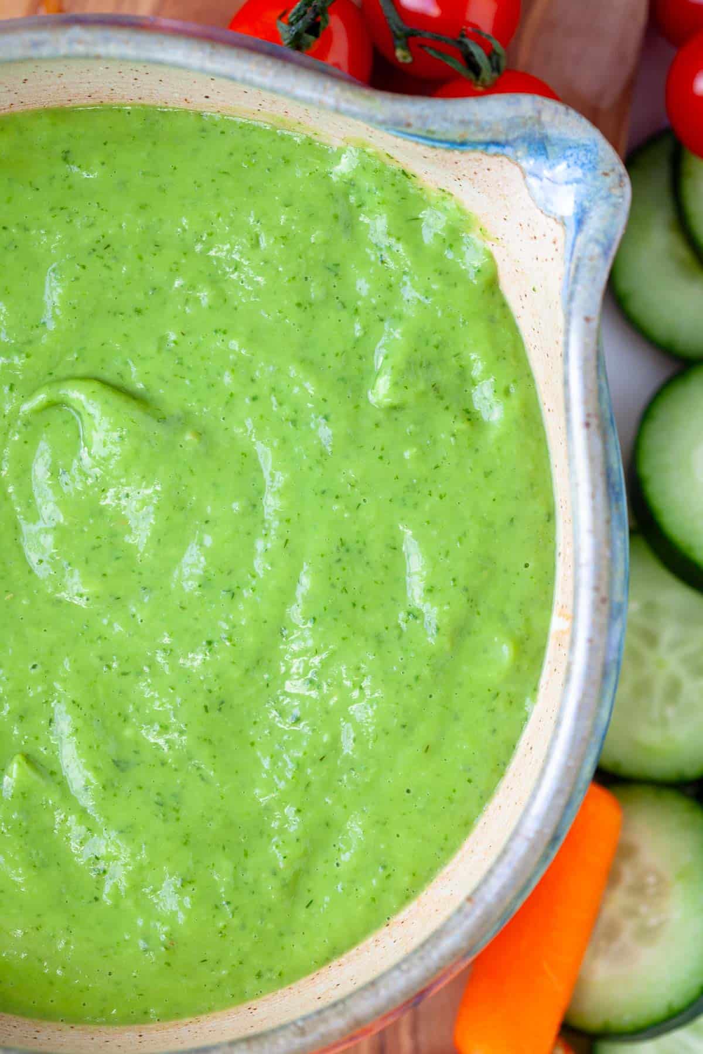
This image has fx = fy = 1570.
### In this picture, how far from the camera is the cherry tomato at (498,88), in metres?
0.309 metres

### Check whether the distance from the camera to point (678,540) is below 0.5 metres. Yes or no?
Yes

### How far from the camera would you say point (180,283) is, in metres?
0.272 metres

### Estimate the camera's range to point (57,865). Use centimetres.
28.0 centimetres

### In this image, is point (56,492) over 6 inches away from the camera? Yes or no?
Yes

